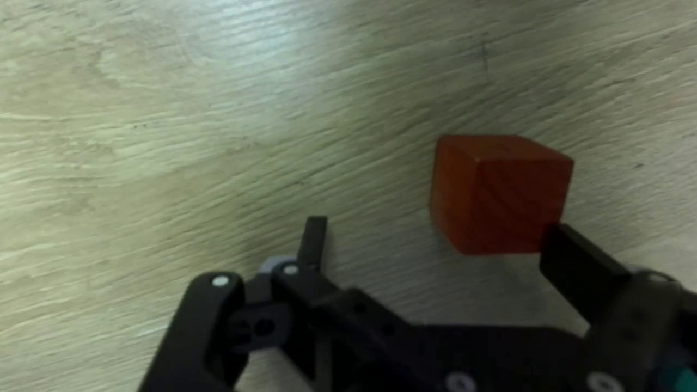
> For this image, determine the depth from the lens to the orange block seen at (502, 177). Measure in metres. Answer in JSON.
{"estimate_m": 0.144}
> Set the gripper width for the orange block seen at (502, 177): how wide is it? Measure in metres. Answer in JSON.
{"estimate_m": 0.053}
